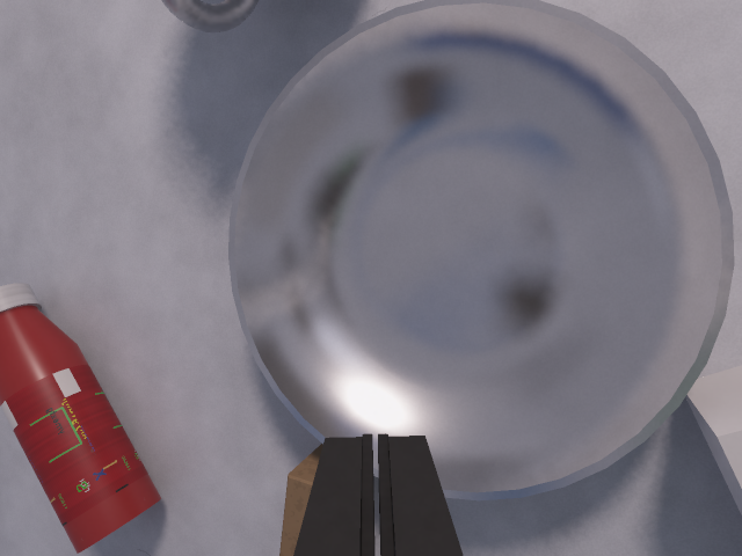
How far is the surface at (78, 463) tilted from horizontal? 44°.
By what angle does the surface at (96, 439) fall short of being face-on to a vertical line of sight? 75°.
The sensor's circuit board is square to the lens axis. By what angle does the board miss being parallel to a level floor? 21°.
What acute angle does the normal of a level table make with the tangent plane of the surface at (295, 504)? 90°.
